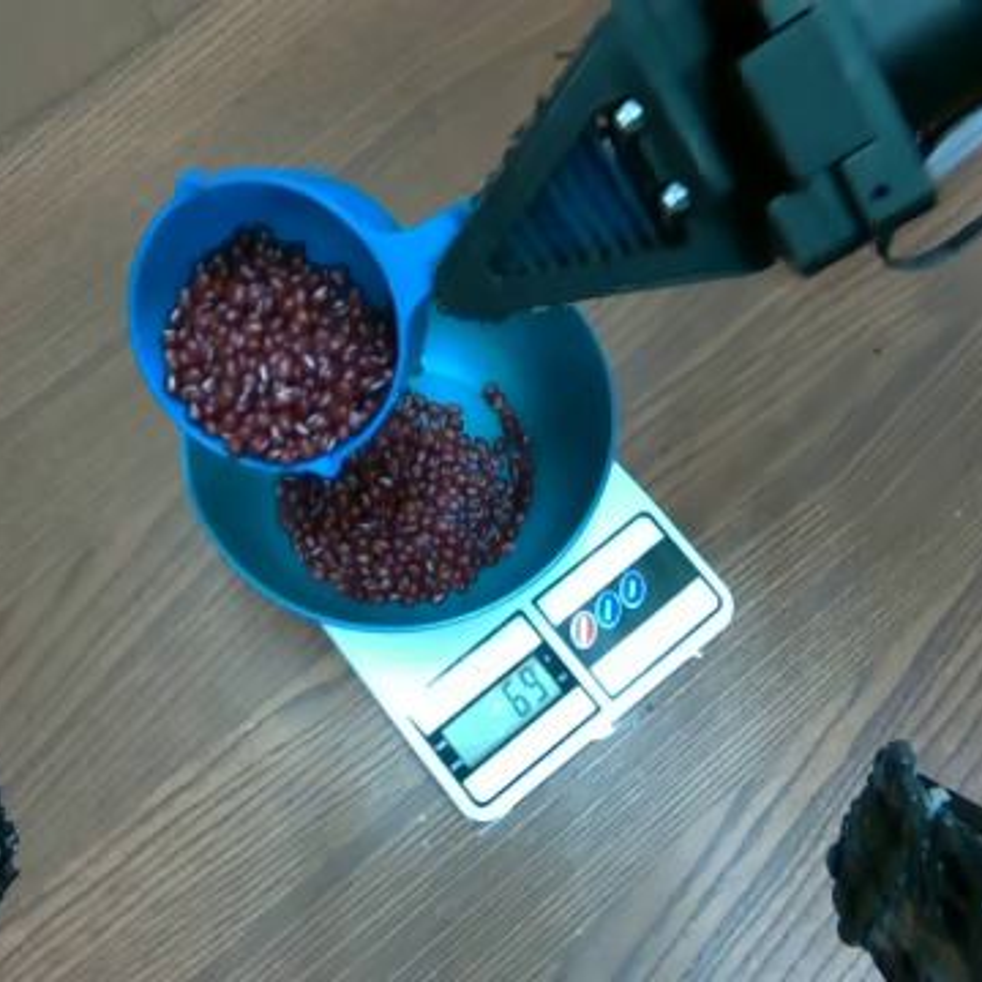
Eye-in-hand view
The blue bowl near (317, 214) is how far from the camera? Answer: Somewhere near 9.8 inches.
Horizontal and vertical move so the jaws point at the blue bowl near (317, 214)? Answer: 1.3 inches left and 1.3 inches up to line up with the blue bowl near (317, 214).
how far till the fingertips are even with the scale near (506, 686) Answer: Something like 9.4 inches.
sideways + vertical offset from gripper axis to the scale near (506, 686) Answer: To line the gripper up with the scale near (506, 686) in its own frame, it should move 1.1 inches right and 6.8 inches down.
